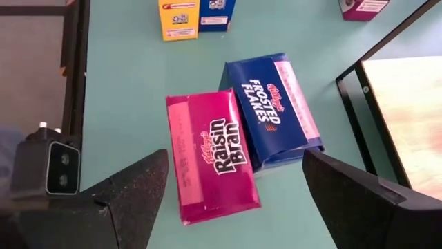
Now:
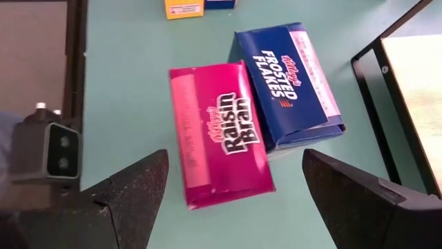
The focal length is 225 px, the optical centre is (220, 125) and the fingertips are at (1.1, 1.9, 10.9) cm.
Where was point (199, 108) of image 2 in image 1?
[193, 133]
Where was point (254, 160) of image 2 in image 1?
[242, 179]
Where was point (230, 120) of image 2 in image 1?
[220, 143]
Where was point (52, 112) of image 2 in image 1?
[53, 131]
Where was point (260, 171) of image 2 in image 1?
[247, 189]
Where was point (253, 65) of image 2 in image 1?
[241, 92]
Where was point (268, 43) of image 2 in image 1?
[255, 72]
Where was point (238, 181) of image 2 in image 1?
[228, 198]
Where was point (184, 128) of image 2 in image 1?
[179, 151]
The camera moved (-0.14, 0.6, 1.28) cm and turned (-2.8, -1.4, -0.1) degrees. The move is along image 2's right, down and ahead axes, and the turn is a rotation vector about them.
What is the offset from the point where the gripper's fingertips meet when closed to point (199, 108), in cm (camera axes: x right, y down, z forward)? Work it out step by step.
In image 1: (193, 133)
Lens distortion: small
Without the rotation = (193, 133) rotated by (2.8, 1.4, 0.1) degrees = (199, 122)
Parallax in y = 122 − 108 = 14 px
Pixels from centre = 122 − 125 = -3 px
Depth = (focal length × move down − pixels from centre × move ahead) / parallax = (225 × 0.6 − (-3) × 1.28) / 14 = (135 − (-3.84)) / 14 = 138.84 / 14 = 9.9 cm
Right of the camera = (x − centre x) × depth / focal length = (199 − 220) × 9.9 / 225 = -0.9 cm
Down from the camera = (y − centre y) × depth / focal length = (108 − 125) × 9.9 / 225 = -0.7 cm
From the fingertips = (right, down, depth) − fingertips = (-0.9, -0.7, 9.9) − (1.1, 1.9, 10.9) = (-2.0, -2.6, -1.0) cm
Between the fingers? no
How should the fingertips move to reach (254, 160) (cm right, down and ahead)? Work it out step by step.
In image 1: (242, 179)
Lens distortion: small
Without the rotation = (242, 179) rotated by (2.8, 1.4, 0.1) degrees = (247, 168)
Parallax in y = 168 − 160 = 8 px, too small to triangulate
Depth ≈ 10.2 cm
Right of the camera = (x − centre x) × depth / focal length = (254 − 220) × 10.2 / 225 = 1.5 cm
Down from the camera = (y − centre y) × depth / focal length = (160 − 125) × 10.2 / 225 = 1.6 cm
From the fingertips = (right, down, depth) − fingertips = (1.5, 1.6, 10.2) − (1.1, 1.9, 10.9) = (0.4, -0.3, -0.7) cm
Between the fingers? yes
